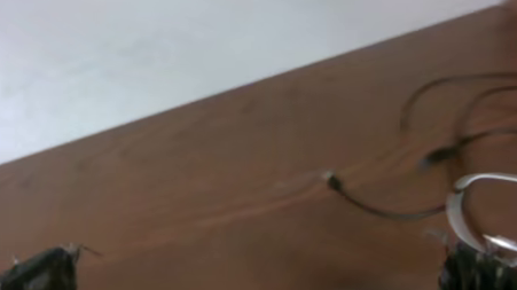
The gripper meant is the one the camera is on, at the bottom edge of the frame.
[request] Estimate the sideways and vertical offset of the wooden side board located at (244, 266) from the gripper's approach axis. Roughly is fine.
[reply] left 1 cm / down 24 cm
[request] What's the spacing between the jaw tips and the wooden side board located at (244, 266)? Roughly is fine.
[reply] 36 cm
